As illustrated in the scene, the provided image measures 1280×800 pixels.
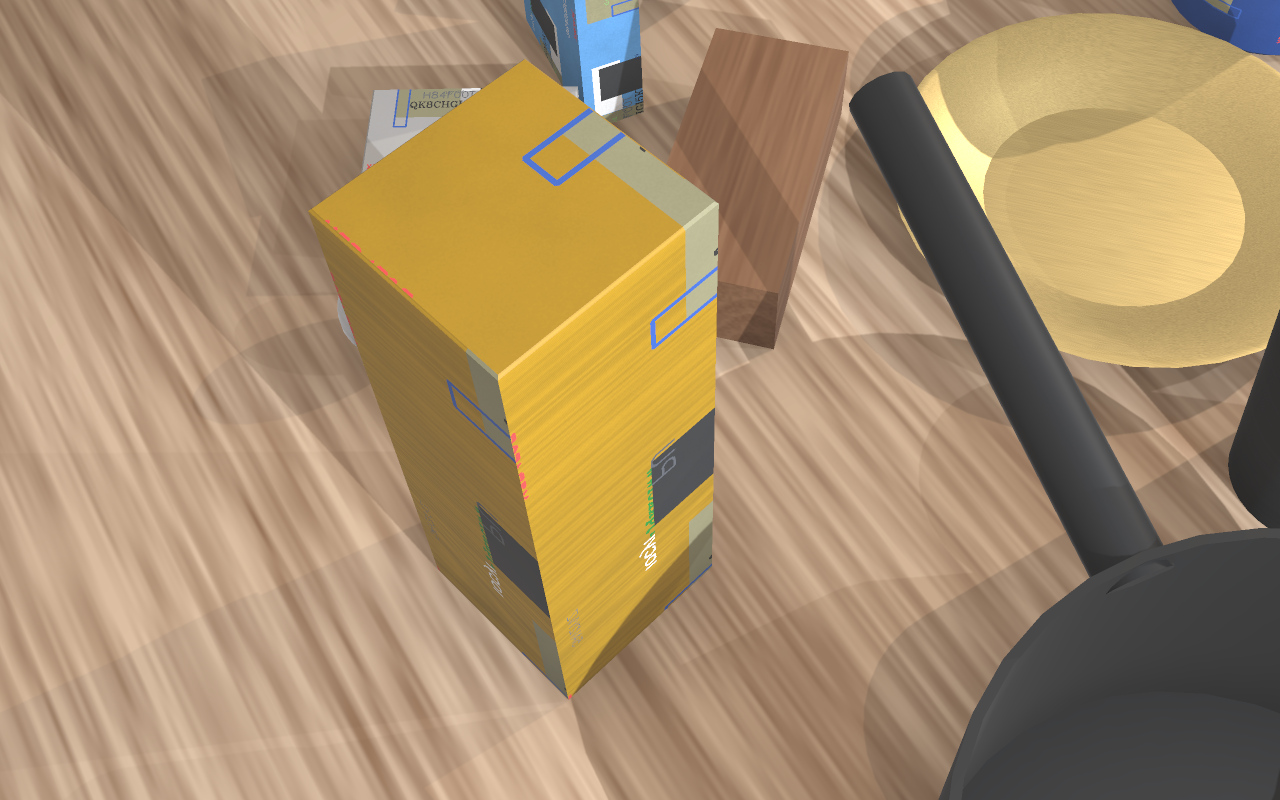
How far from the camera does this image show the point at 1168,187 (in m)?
0.598

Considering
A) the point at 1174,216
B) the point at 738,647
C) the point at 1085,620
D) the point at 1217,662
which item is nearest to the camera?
the point at 1085,620

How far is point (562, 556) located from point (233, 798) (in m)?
0.161

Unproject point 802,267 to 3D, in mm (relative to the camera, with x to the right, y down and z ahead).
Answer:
(67, -55, 587)

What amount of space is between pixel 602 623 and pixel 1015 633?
148 mm

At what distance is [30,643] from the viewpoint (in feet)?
1.674

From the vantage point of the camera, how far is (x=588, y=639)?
0.468m

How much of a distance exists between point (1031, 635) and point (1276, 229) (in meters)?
0.287

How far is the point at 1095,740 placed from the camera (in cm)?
47.4

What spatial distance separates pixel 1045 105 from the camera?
623 millimetres

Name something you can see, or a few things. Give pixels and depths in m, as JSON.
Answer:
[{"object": "plate", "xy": [1124, 181], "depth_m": 0.601}, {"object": "block", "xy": [760, 166], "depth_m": 0.568}]

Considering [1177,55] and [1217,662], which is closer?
[1217,662]

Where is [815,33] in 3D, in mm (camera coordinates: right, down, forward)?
(82, -170, 659)

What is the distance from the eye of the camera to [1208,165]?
1.980 feet

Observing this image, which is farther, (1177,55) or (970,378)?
(1177,55)

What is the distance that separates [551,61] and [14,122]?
0.809ft

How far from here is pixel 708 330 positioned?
0.384 meters

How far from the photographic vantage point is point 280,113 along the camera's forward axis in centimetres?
64.4
